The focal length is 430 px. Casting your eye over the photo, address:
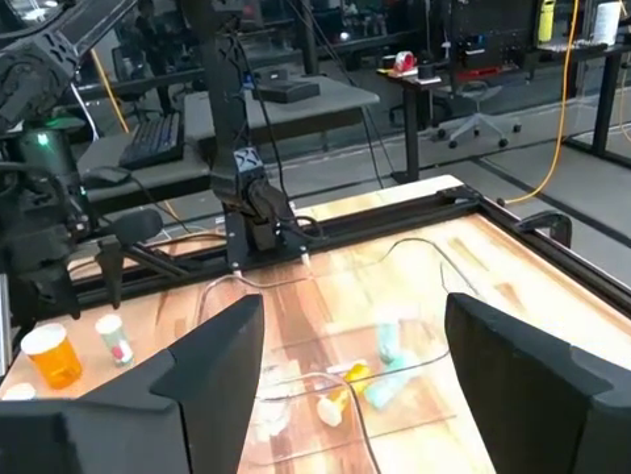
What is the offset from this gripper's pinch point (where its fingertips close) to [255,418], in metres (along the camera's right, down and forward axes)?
(-0.071, 0.161, 0.314)

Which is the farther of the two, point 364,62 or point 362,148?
point 362,148

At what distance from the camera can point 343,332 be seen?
0.514 meters

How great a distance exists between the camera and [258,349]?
9.8cm

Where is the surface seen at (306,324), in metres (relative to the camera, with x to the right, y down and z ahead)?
(-0.011, 0.110, 0.539)

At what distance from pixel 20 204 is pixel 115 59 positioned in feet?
11.248

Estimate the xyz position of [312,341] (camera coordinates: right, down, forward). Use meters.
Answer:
(-0.004, 0.124, 0.508)

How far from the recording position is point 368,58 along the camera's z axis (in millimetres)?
3493

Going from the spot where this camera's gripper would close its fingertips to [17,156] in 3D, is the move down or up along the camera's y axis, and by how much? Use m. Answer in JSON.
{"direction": "up", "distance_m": 0.095}

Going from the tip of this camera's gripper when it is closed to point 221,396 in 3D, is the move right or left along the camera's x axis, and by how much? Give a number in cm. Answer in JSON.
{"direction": "left", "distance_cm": 2.8}

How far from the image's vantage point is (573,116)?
372.0cm

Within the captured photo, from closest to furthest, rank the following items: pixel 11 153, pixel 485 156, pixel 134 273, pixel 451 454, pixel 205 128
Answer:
1. pixel 451 454
2. pixel 11 153
3. pixel 134 273
4. pixel 205 128
5. pixel 485 156

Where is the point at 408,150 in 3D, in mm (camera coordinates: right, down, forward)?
(639, -593, 2935)

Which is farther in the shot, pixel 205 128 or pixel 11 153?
pixel 205 128

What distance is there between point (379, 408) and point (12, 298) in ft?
1.773

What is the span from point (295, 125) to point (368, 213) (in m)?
0.368

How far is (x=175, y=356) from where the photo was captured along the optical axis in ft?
0.234

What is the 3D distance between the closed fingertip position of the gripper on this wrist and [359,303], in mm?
458

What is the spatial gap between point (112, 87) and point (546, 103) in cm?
375.4

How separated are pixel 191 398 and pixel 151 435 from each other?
0.011 m

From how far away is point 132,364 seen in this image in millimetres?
521

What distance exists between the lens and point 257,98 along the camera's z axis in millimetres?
1177

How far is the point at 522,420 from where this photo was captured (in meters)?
0.072

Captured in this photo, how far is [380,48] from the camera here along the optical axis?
3.462 meters

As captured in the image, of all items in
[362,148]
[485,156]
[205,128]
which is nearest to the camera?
[205,128]

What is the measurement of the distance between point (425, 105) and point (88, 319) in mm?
3551

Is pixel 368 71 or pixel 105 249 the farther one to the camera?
pixel 368 71
